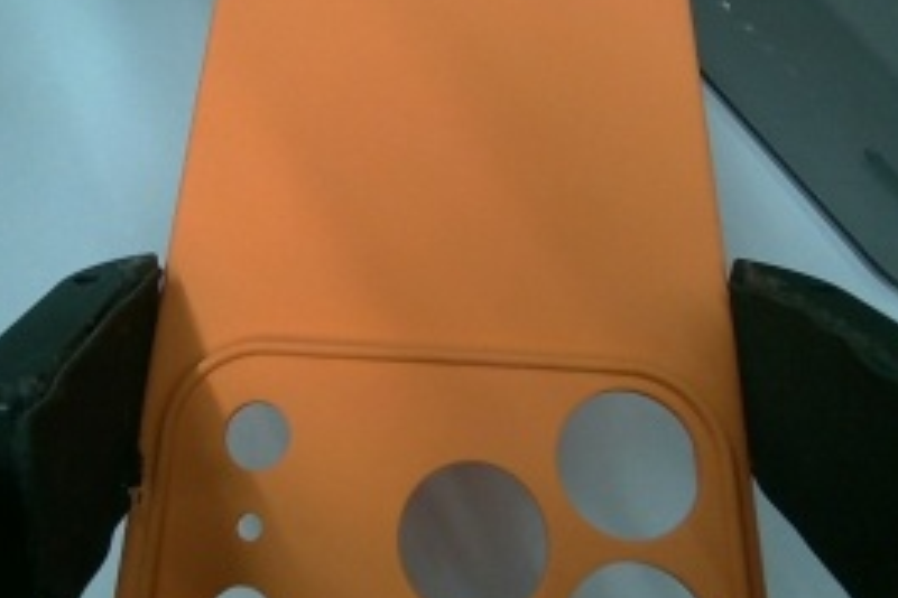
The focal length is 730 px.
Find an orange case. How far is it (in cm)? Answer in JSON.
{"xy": [449, 250], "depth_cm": 8.4}
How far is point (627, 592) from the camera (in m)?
0.127
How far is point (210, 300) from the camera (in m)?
0.083
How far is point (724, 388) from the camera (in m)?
0.079
